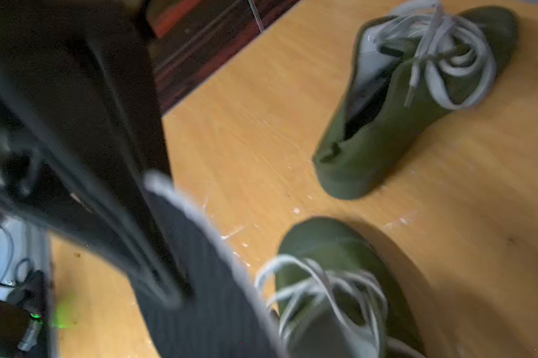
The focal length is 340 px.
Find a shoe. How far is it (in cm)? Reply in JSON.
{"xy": [455, 49], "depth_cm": 29.4}
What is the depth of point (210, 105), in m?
0.571
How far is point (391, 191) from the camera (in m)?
0.342
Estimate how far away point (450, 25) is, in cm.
30.3
